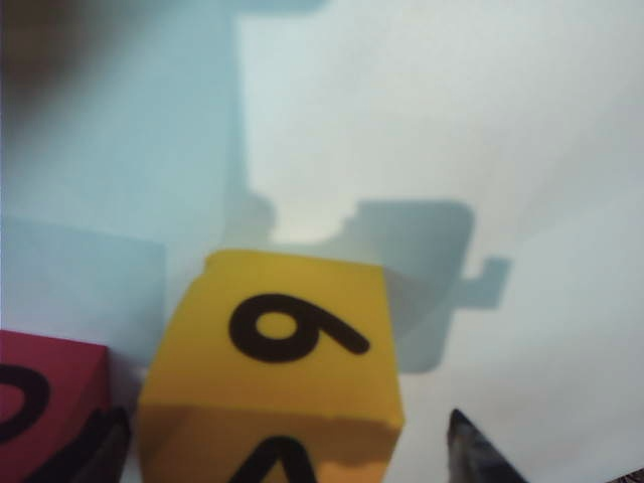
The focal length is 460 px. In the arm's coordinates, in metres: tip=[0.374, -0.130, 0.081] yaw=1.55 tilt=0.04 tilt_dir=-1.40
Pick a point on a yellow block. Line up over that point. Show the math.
Yellow block: at (274, 353)
Spot straight below the gripper: (285, 425)
Offset right in the image ≈ -0.002 m
Offset up in the image ≈ 0.015 m
Image right, in the arm's axes = (cos(yaw), sin(yaw)) = (cos(1.55), sin(1.55)) = (0.021, 1.000)
Image up, in the arm's axes = (-sin(yaw), cos(yaw)) = (-1.000, 0.021)
Move = offset right × image right + offset up × image up = -0.002 × (0.021, 1.000) + 0.015 × (-1.000, 0.021) = (-0.015, -0.002) m
Goal = tip + move = (0.374, -0.130) + (-0.015, -0.002) = (0.359, -0.132) m
Distance to move = √((-0.015)² + (-0.002)²) = 0.015 m
Lined up before the move (within 0.02 m)? 0.015 < 0.02, so yes
